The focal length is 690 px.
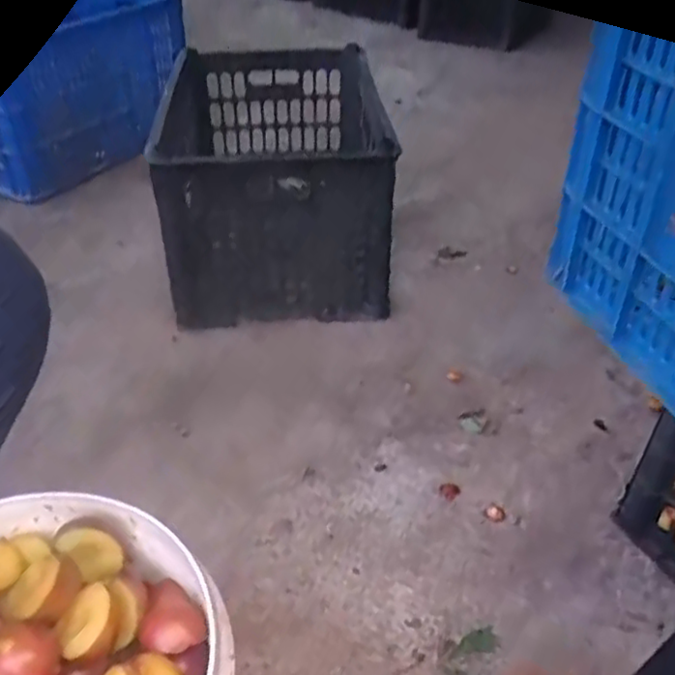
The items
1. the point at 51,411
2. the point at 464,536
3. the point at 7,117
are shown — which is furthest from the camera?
the point at 7,117

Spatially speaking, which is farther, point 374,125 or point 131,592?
point 374,125

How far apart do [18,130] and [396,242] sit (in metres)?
0.74

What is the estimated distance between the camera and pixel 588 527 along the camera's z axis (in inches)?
33.65

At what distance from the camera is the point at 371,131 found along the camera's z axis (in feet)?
3.48

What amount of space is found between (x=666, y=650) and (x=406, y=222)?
0.92 metres

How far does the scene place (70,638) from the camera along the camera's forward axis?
463 mm

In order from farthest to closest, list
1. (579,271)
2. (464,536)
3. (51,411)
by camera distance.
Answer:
(51,411)
(464,536)
(579,271)

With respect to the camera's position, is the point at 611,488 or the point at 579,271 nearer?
the point at 579,271

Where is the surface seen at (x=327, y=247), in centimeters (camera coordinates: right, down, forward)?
(-1.5, -13.4, 102.9)

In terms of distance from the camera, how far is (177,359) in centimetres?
108.5

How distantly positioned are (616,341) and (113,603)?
18.45 inches

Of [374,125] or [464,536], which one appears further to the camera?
[374,125]

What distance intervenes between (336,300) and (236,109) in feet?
1.47

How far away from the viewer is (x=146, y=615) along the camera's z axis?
0.49 metres

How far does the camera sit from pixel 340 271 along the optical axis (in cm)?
106.1

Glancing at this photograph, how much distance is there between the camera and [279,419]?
2.941ft

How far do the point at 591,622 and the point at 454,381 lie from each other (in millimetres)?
368

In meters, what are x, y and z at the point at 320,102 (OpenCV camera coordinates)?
(-0.031, -0.432, 1.274)

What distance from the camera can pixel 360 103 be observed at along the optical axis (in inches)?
44.26

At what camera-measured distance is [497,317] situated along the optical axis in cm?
137.5

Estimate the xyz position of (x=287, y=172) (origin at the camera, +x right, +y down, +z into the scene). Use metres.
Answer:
(-0.067, -0.223, 0.934)

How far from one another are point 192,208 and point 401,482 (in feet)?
1.56
